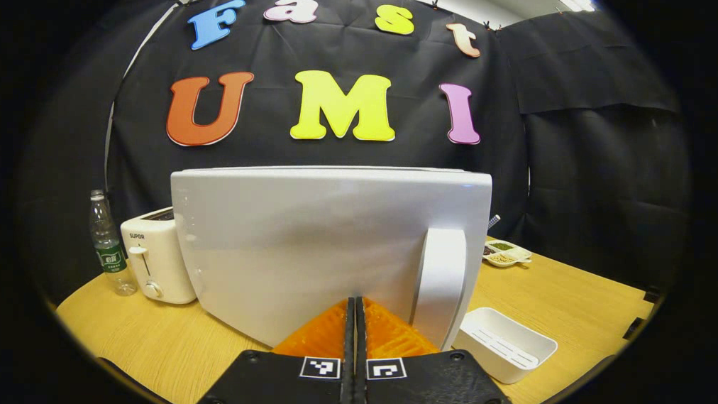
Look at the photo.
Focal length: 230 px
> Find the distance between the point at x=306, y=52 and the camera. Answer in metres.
0.642 metres, roughly.
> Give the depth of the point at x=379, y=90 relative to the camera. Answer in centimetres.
That's 71.5 centimetres.
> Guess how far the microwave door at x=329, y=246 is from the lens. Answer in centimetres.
The camera is 14.5 centimetres from the microwave door at x=329, y=246.
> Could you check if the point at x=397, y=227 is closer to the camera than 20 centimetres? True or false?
true
